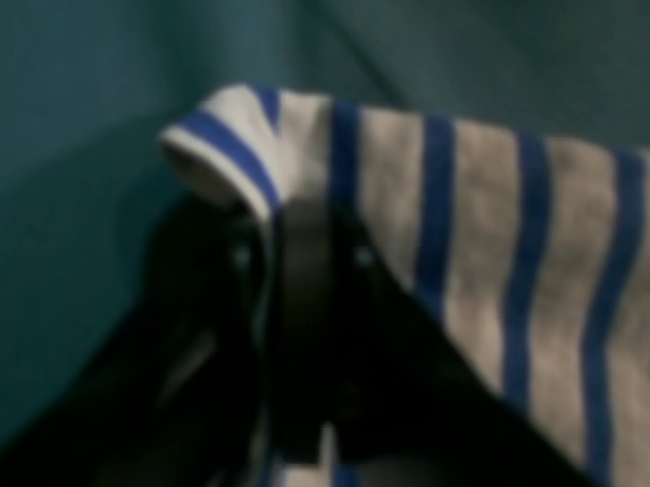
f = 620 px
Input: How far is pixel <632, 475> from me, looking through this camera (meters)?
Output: It's about 0.119 m away.
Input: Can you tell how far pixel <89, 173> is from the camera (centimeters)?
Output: Approximately 10.7 cm.
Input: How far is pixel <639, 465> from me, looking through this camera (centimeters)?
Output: Close to 12.0 cm.
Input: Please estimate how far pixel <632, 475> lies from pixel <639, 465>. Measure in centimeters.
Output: Looks like 0.2 cm.
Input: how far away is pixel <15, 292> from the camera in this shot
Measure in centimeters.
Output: 10.3 cm or so.
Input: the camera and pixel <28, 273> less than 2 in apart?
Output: nope
